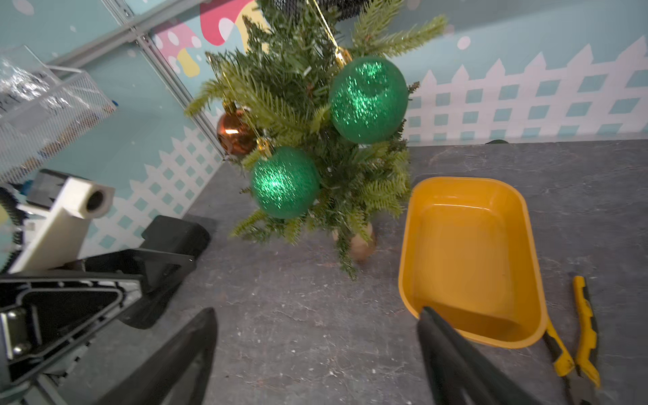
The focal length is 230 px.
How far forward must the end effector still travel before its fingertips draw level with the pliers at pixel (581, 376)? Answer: roughly 3.5 in
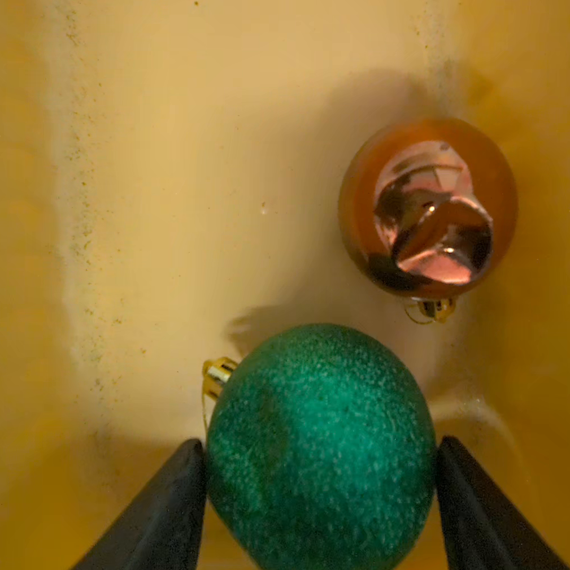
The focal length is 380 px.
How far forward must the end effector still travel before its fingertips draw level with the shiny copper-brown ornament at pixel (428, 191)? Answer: roughly 0.9 in
